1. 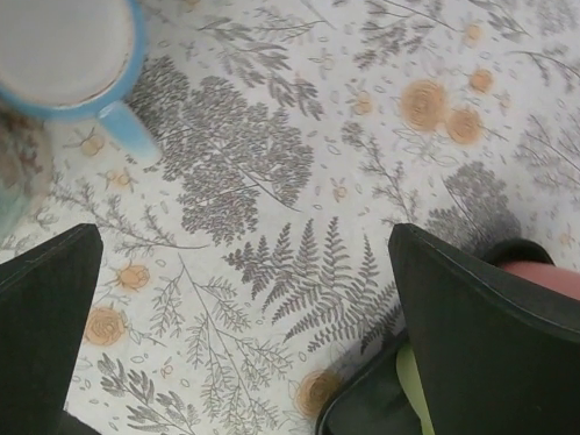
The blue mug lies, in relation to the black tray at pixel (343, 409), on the left side of it in the image.
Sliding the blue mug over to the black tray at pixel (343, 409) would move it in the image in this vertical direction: down.
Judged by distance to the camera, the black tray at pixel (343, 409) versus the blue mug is farther.
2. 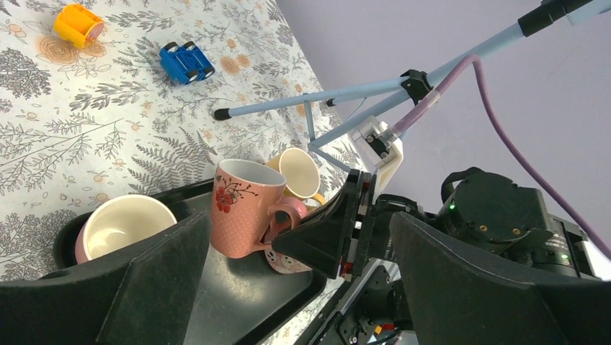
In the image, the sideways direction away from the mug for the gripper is right.
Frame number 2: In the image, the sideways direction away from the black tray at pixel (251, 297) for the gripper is right.
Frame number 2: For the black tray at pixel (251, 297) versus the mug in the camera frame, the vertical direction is down.
